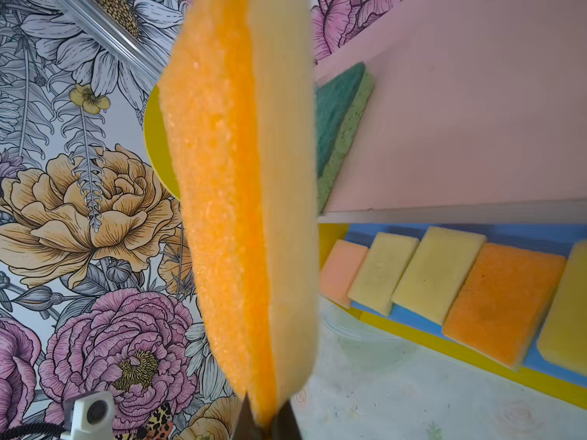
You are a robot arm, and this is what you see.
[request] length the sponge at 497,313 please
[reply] 11.5 cm, roughly.
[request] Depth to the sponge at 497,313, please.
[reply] Maybe 27.6 cm.
